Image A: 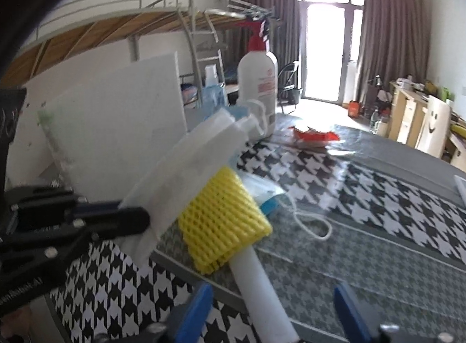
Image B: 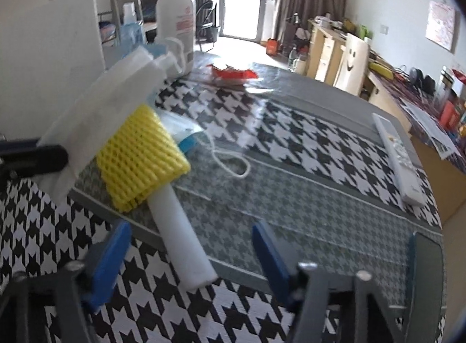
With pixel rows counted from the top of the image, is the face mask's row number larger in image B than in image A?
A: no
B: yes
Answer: A: no
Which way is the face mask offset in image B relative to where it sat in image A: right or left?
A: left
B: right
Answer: A: left
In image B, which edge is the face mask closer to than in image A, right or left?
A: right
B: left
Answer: B: left
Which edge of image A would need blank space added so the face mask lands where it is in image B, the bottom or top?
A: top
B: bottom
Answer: B: bottom
